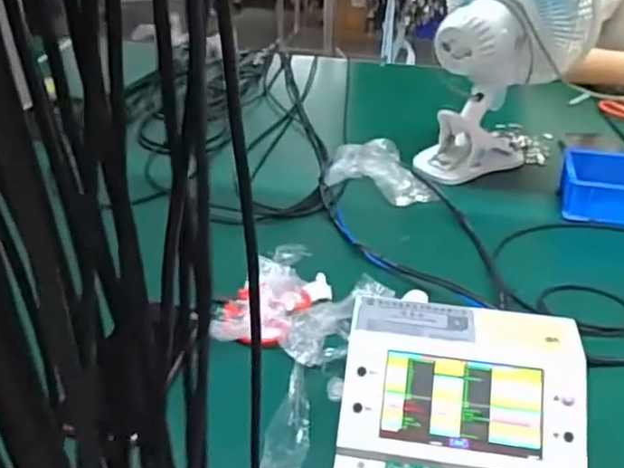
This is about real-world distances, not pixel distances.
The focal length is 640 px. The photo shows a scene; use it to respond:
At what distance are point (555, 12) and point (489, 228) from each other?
27.8cm

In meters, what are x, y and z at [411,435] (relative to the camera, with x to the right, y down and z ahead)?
(0.070, 0.142, 0.451)

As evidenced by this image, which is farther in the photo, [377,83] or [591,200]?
[377,83]

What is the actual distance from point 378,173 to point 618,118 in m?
0.476

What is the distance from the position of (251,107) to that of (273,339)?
1.887ft

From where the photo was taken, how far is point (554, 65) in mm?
800

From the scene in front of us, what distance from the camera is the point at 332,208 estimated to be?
78.0 centimetres

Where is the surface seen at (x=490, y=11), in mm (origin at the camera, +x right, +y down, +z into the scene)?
(212, -264, 768)

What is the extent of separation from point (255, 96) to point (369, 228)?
432mm

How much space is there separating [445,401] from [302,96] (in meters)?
0.747

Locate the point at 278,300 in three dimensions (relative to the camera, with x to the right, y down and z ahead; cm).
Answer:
(-3.2, 6.4, 61.0)

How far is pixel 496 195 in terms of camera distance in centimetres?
82.8

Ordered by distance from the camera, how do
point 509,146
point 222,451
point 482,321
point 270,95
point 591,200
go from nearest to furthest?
point 482,321 < point 222,451 < point 591,200 < point 509,146 < point 270,95

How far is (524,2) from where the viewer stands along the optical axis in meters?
0.790

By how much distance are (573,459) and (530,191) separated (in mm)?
474

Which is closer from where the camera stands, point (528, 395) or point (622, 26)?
point (528, 395)

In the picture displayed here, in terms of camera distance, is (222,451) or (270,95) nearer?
(222,451)

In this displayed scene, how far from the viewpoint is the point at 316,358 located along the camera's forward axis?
1.789 ft

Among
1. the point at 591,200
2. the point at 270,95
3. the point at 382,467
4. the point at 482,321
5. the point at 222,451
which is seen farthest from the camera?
the point at 270,95

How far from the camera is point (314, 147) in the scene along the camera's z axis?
949mm

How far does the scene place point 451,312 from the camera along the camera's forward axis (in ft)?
1.639

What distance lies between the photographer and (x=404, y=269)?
0.678m

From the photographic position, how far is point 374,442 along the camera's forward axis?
17.66 inches
